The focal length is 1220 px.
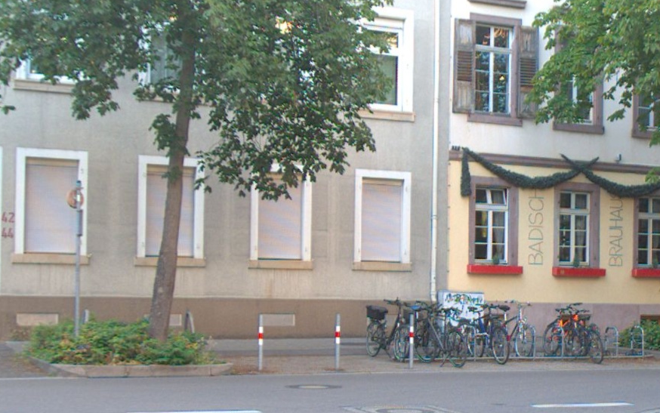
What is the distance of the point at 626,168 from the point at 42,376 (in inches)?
679

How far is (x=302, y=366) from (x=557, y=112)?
8.79 meters

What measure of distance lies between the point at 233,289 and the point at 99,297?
295 cm

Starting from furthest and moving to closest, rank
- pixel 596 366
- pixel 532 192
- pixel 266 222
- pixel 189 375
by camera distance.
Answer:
1. pixel 532 192
2. pixel 266 222
3. pixel 596 366
4. pixel 189 375

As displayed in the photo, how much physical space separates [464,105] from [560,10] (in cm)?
385

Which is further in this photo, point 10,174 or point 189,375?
point 10,174

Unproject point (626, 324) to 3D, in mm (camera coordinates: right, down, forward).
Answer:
(7787, 2953, 31467)

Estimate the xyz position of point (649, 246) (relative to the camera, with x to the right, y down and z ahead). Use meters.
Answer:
(8.56, 1.00, 32.07)

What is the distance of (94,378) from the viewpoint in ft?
65.8

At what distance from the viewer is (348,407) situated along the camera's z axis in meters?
15.2

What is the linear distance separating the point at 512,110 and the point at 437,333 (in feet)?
28.8

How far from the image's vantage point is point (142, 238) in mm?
27126

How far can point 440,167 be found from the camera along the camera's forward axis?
29.8 metres

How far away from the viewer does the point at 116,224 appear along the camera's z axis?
88.6 ft

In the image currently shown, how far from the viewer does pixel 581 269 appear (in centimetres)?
3085

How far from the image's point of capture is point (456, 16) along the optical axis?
99.0 ft

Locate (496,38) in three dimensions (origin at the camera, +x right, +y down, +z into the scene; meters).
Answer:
(4.28, -4.14, 31.39)

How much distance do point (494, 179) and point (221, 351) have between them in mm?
8726

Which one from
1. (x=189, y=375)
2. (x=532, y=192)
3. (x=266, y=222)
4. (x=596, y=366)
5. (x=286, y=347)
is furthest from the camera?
(x=532, y=192)

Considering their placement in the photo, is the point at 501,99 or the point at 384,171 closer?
the point at 384,171

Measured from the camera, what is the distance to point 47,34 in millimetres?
20215

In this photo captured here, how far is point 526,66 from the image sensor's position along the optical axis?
3073 cm

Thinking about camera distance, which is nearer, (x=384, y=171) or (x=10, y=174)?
(x=10, y=174)
